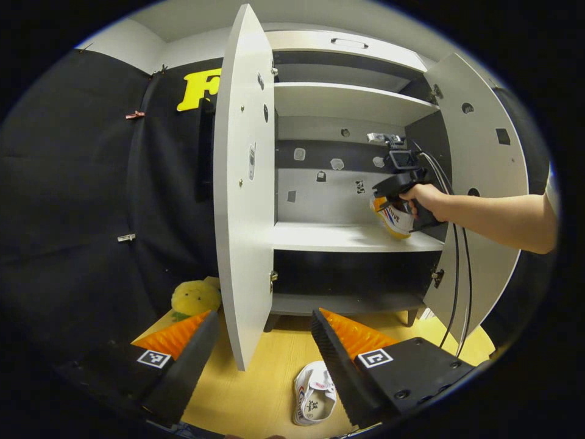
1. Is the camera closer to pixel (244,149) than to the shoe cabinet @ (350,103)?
Yes.
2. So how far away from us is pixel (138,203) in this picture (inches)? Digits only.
27.2
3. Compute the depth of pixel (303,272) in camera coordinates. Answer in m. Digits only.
0.645
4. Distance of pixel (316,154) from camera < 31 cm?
No.
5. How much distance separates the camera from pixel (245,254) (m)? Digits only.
0.220
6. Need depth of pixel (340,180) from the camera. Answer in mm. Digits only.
657
